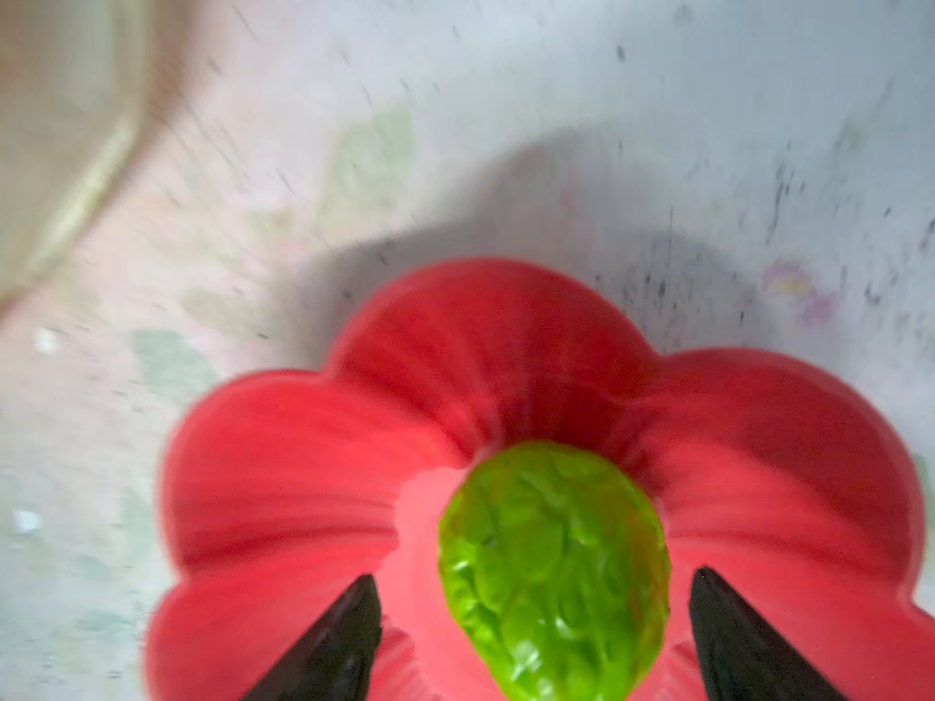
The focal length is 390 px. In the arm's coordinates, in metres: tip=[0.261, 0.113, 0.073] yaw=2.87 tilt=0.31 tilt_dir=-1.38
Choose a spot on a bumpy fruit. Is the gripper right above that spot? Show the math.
Bumpy fruit: pixel (555, 564)
Going straight down, the gripper lands at: (528, 584)
Offset right in the image ~ 0.006 m
Offset up in the image ~ 0.004 m
Image right, in the arm's axes = (cos(yaw), sin(yaw)) = (cos(2.87), sin(2.87)) = (-0.963, 0.268)
Image up, in the arm's axes = (-sin(yaw), cos(yaw)) = (-0.268, -0.963)
Move = offset right * image right + offset up * image up = 0.006 * (-0.963, 0.268) + 0.004 * (-0.268, -0.963) = (-0.007, -0.002) m
New position = tip + move = (0.261, 0.113) + (-0.007, -0.002) = (0.254, 0.111) m
Length of the move = sqrt((-0.007)**2 + (-0.002)**2) = 0.007 m
Lined up (within 0.02 m)? 0.007 < 0.02, so yes
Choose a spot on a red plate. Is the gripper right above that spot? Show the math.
Red plate: pixel (488, 327)
Going straight down, the gripper lands at: (528, 584)
Offset right in the image ~ -0.016 m
Offset up in the image ~ 0.056 m
Image right, in the arm's axes = (cos(yaw), sin(yaw)) = (cos(2.87), sin(2.87)) = (-0.963, 0.268)
Image up, in the arm's axes = (-sin(yaw), cos(yaw)) = (-0.268, -0.963)
Move = offset right * image right + offset up * image up = -0.016 * (-0.963, 0.268) + 0.056 * (-0.268, -0.963) = (0.000, -0.058) m
New position = tip + move = (0.261, 0.113) + (0.000, -0.058) = (0.261, 0.055) m
Length of the move = sqrt(0.000**2 + (-0.058)**2) = 0.058 m
Lined up (within 0.02 m)? 0.058 >= 0.02, so no
